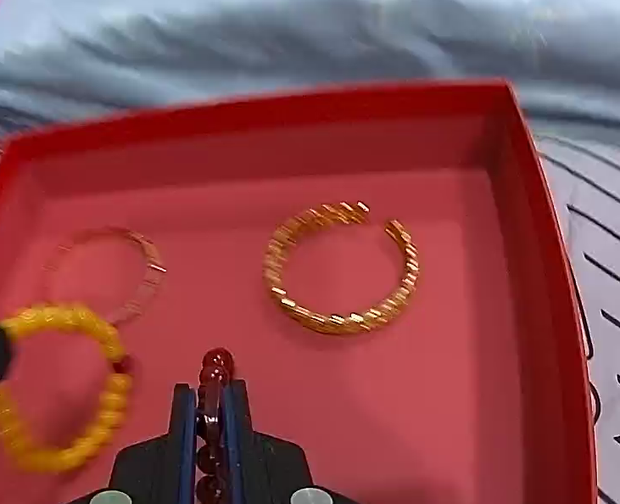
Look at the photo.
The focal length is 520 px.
depth of the spot at pixel (474, 366): 176 millimetres
depth of the spot at pixel (531, 244): 170 millimetres
depth of the red tray at (561, 296): 139 millimetres
depth of the spot at pixel (328, 484): 158 millimetres
